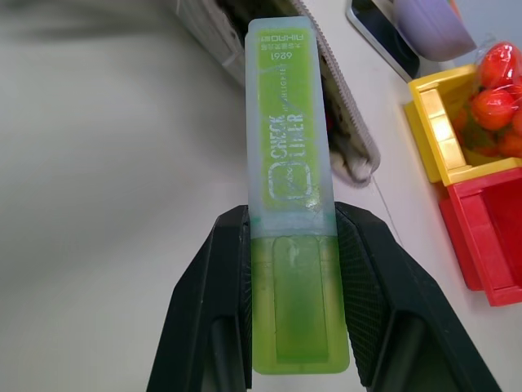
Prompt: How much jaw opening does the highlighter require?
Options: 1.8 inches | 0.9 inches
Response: 0.9 inches

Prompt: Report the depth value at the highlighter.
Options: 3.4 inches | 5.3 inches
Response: 3.4 inches

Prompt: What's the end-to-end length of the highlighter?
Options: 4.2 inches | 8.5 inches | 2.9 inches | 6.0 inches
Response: 4.2 inches

